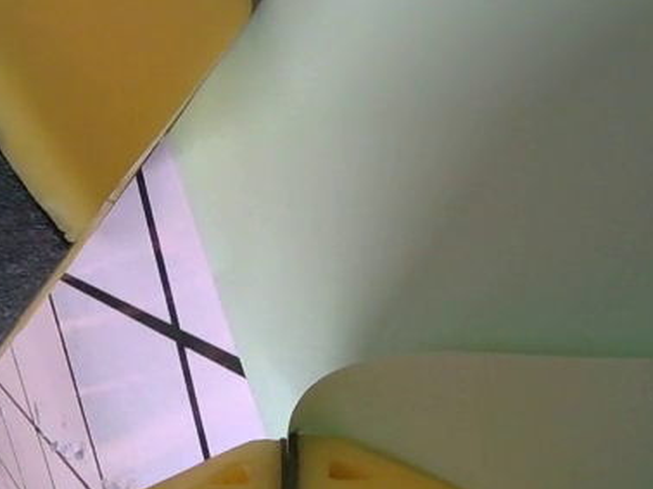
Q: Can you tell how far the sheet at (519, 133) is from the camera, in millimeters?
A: 66 millimeters.
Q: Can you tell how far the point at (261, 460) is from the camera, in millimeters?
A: 82 millimeters.
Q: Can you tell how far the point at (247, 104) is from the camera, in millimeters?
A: 99 millimeters.
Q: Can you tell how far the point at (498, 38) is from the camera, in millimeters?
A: 64 millimeters.
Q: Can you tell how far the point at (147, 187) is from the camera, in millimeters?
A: 136 millimeters.
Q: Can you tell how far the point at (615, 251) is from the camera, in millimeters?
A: 62 millimeters.
